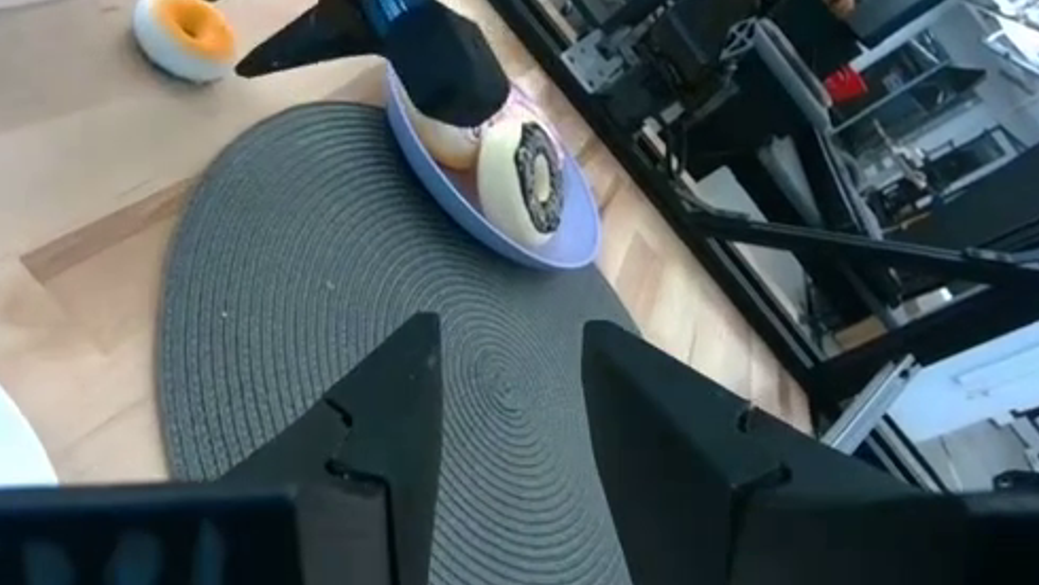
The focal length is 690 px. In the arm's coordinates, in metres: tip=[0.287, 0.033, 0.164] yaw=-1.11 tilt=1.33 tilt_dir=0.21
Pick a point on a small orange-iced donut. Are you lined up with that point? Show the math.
Small orange-iced donut: at (183, 30)
Going straight down, the gripper lands: below the image
Offset right in the image ≈ -0.066 m
Offset up in the image ≈ 0.237 m
Image right, in the arm's axes = (cos(yaw), sin(yaw)) = (cos(-1.11), sin(-1.11)) = (0.445, -0.896)
Image up, in the arm's axes = (-sin(yaw), cos(yaw)) = (0.896, 0.445)
Move = offset right × image right + offset up × image up = -0.066 × (0.445, -0.896) + 0.237 × (0.896, 0.445) = (0.183, 0.165) m
New position = tip + move = (0.287, 0.033) + (0.183, 0.165) = (0.470, 0.198) m
Distance to move = √(0.183² + 0.165²) = 0.246 m
Lined up (within 0.02 m)? 0.246 ≥ 0.02, so no
